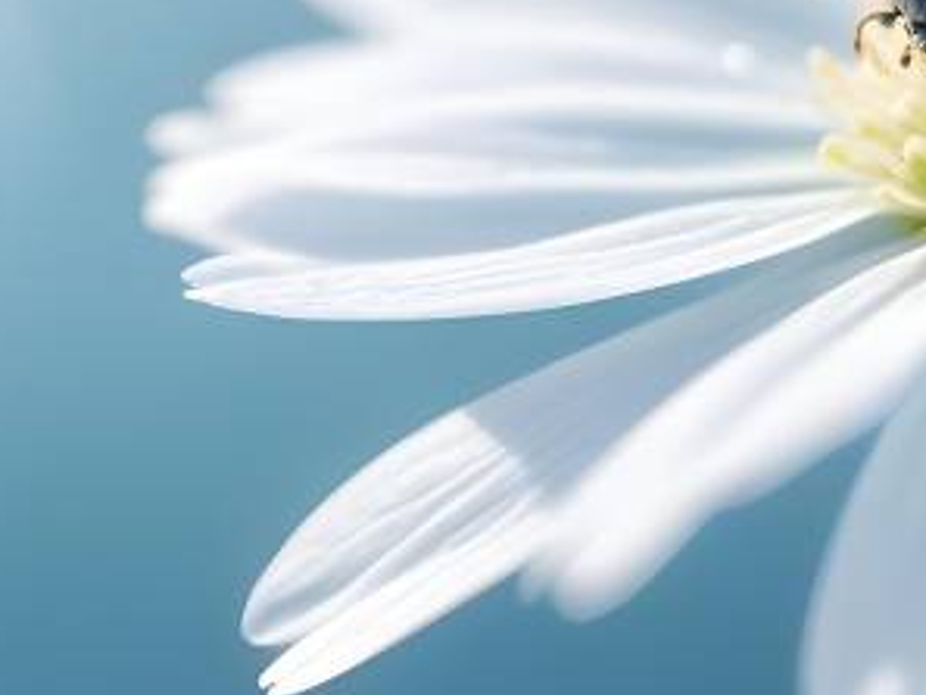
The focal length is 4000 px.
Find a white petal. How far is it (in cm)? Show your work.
Position in the image: (537, 266)
Edge pixels: (194, 297), (874, 216)
Size in pixels = √((874 - 194)² + (297 - 216)²) = 685 px
Real size ≈ 1.0 cm
Distance = focal length · real size / size in pixels = 4000 · 1.0 / 685 = 5.8 cm
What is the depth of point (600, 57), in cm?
6.9
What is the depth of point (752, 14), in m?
0.073
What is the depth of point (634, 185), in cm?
6.6
